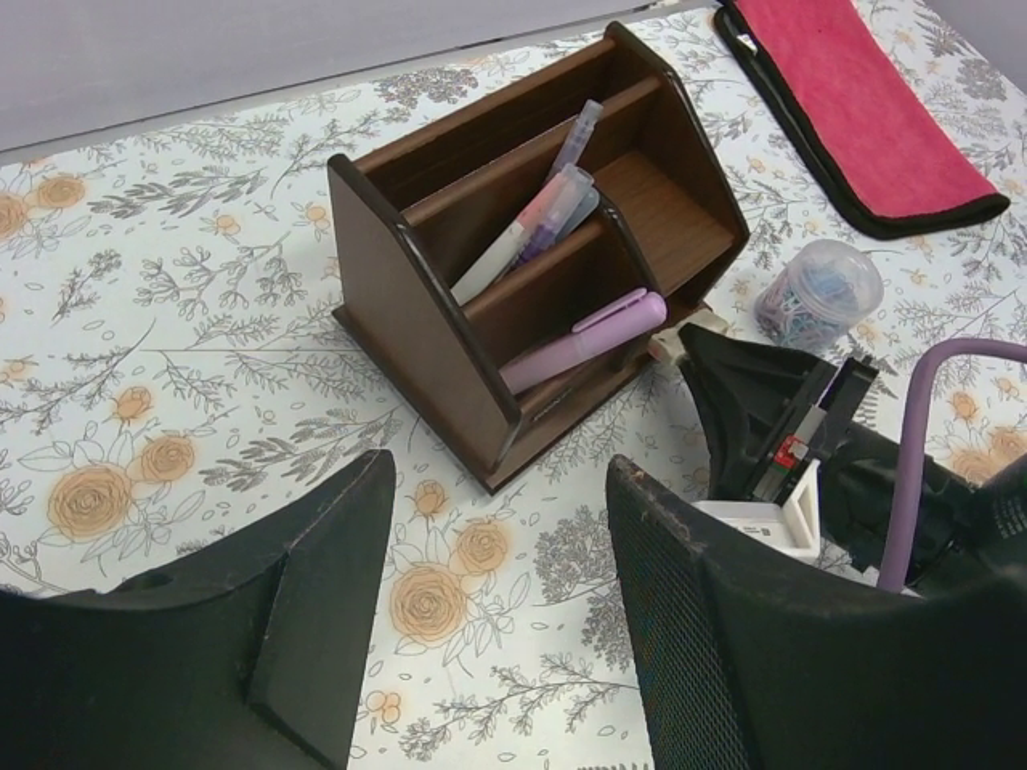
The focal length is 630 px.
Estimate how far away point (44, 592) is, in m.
0.301
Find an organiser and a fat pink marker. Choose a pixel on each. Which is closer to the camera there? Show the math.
Organiser: at (422, 204), depth ≈ 27.5 cm
Fat pink marker: at (639, 312), depth ≈ 30.4 cm
Depths: 27.5 < 30.4
Answer: organiser
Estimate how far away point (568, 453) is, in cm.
37.4
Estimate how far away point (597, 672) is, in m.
0.323
